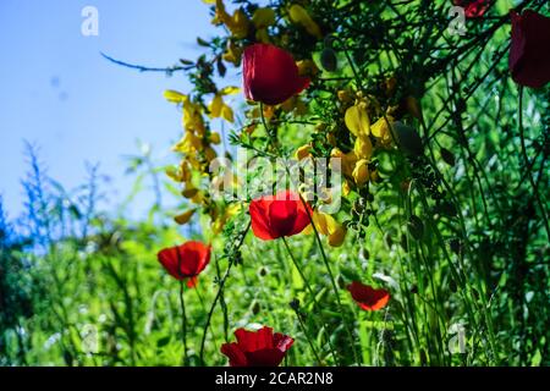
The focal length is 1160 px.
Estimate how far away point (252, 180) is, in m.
1.11
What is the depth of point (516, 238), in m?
1.32
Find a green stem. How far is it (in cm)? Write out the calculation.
Pixel: (311, 293)
Edges: (284, 237), (335, 362)
Size in pixels = sqrt((335 - 284)**2 + (362 - 237)**2) = 135 px
Actual size ~ 12.3 cm
Distance from the camera = focal length * actual size / size in pixels = 1160 * 12.3 / 135 = 105.7 cm
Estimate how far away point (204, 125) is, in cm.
128.0
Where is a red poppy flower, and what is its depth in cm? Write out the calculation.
Pixel: (257, 348)
Edges: (221, 352), (293, 341)
Size in pixels = sqrt((293 - 221)**2 + (352 - 341)**2) = 73 px
Actual size ~ 6.2 cm
Distance from the camera = focal length * actual size / size in pixels = 1160 * 6.2 / 73 = 98.5 cm
